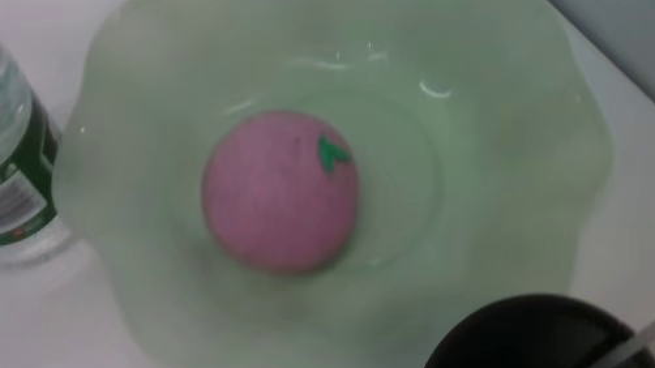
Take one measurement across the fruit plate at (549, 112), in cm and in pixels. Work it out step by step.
Real span ≈ 21.4 cm
Edge pixels: (116, 293), (553, 10)
Span in pixels = √((553 − 116)² + (293 − 10)²) = 521 px
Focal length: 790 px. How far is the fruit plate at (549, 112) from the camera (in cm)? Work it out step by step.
Distance from the camera = focal length × real span / span in pixels = 790 × 21.4 / 521 = 32.4 cm
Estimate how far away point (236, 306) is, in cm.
32.7
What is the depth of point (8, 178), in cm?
27.8
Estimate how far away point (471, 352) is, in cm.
25.8
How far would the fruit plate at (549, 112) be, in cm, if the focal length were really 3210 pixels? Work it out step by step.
Distance from the camera = focal length × real span / span in pixels = 3210 × 21.4 / 521 = 131.9 cm
